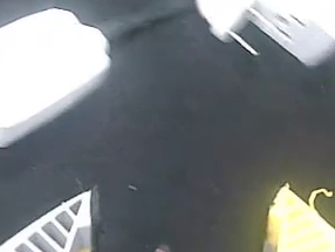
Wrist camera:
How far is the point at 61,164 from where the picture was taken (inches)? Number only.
7

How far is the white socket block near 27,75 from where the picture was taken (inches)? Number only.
7

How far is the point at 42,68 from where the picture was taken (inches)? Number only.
7

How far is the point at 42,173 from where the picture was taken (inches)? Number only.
7

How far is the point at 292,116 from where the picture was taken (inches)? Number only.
9

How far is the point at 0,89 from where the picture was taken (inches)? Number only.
7

